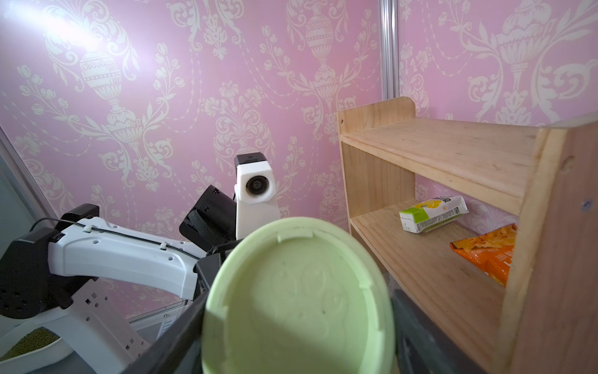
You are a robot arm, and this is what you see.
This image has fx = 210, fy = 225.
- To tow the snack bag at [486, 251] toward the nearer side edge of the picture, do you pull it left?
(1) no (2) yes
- 1
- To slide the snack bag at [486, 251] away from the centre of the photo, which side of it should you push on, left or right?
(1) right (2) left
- 2
